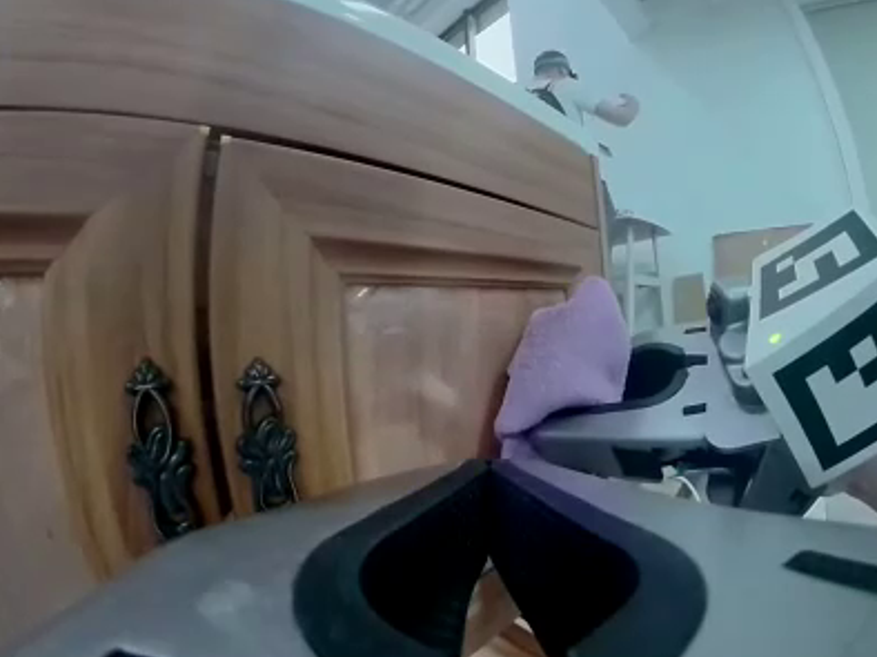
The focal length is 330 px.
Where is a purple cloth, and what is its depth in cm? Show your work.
Pixel: (575, 348)
Edges: (503, 399), (624, 325)
Apparent size = √((624 - 503)² + (399 - 325)²) = 142 px
True size ≈ 7.9 cm
Depth = focal length × true size / apparent size = 330 × 7.9 / 142 = 18.4 cm
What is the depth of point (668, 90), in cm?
191.8
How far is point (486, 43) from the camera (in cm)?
362.6
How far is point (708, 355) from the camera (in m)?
0.15
